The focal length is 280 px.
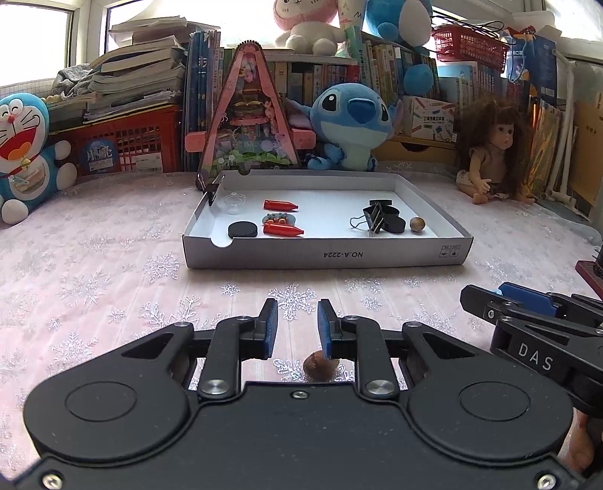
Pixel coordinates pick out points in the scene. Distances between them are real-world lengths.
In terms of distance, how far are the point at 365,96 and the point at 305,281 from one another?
1.120ft

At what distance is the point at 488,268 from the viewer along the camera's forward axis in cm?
27.9

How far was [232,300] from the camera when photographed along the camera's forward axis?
0.224 meters

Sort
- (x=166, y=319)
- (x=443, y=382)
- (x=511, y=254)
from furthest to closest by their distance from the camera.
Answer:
(x=511, y=254)
(x=166, y=319)
(x=443, y=382)

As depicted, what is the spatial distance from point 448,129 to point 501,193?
0.636 feet

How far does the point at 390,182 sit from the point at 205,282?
358 mm

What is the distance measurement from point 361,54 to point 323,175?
12.35 inches

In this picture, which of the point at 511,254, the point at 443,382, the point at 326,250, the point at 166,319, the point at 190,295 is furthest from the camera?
the point at 511,254

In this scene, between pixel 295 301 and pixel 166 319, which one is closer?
pixel 166 319

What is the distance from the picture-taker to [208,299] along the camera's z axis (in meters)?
0.222

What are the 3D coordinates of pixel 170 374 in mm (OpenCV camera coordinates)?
(-35, 37, 64)

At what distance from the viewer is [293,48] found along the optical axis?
0.502 meters

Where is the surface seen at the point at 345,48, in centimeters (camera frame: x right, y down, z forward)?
(10.4, -43.8, 53.8)

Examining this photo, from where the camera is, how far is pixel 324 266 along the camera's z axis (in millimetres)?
264

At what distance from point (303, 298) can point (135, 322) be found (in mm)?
140

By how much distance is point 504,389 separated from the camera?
0.158 ft

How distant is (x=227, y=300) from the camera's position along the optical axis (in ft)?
0.733

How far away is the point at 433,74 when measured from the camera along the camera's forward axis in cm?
55.1

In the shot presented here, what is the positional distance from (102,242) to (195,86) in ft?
1.152

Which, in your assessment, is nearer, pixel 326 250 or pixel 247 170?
pixel 326 250

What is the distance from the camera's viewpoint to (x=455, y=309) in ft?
0.730

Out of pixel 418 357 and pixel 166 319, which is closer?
pixel 418 357

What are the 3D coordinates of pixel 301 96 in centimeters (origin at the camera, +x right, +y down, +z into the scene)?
(0.3, -30.1, 54.9)
